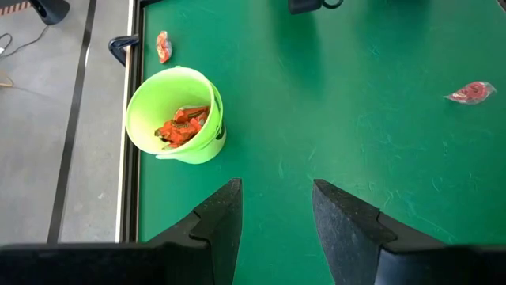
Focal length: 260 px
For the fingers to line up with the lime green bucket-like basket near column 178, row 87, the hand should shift 15 centimetres to the left.
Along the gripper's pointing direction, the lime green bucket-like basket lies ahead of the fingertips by 36 centimetres.
